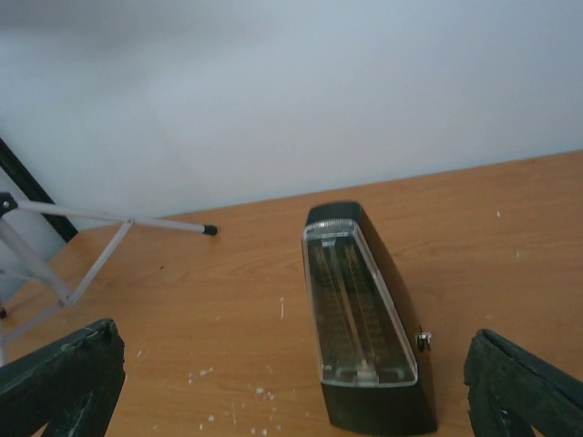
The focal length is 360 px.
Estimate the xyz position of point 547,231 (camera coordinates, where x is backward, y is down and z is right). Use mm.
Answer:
(-421, 18, 306)

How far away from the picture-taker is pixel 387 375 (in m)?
0.28

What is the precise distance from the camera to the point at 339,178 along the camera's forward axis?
65.0 cm

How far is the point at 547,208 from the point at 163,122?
62.5 centimetres

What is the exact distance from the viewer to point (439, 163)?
59.0 centimetres

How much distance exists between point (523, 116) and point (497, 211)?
161 millimetres

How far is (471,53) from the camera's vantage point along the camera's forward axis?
484mm

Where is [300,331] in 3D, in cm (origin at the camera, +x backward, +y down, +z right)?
(-42.0, 13.6, 1.1)

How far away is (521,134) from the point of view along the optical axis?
1.747ft

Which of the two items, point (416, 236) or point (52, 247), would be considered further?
point (52, 247)

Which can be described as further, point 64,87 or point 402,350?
point 64,87

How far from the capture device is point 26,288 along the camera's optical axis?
72.6 cm

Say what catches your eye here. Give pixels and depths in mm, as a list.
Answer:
- black metronome [364,319]: 256 mm

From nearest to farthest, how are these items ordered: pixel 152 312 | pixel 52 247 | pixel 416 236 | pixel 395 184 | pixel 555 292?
pixel 555 292 < pixel 416 236 < pixel 152 312 < pixel 395 184 < pixel 52 247

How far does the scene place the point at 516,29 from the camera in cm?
45.7

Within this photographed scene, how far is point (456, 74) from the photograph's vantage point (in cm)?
50.4

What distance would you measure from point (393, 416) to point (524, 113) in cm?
46.5
